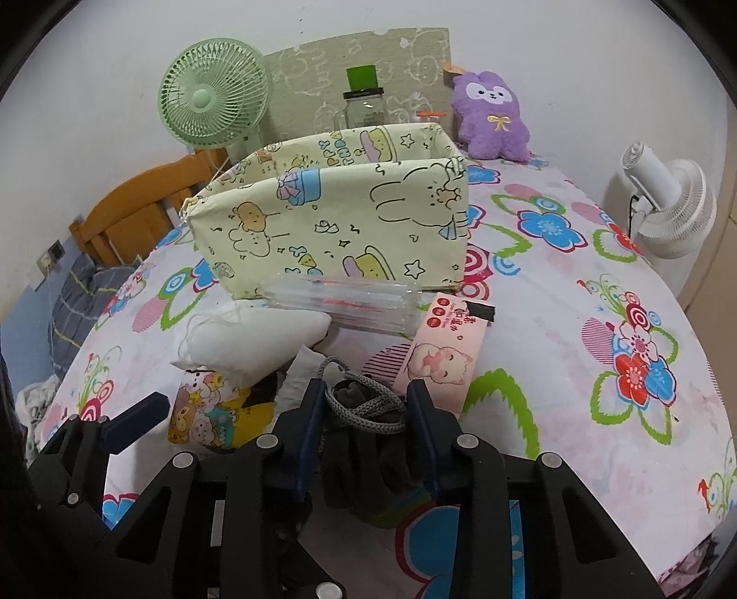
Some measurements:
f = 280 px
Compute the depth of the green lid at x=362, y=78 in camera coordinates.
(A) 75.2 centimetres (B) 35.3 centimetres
B
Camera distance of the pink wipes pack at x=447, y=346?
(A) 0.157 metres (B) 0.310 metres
A
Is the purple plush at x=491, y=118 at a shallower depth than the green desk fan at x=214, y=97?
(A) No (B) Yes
A
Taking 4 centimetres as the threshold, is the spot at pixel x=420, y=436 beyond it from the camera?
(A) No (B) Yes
B
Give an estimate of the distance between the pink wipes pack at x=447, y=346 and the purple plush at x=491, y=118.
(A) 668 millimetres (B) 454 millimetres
B
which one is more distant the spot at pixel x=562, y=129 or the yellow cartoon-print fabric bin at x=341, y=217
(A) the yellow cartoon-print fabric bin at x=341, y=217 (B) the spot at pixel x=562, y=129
B
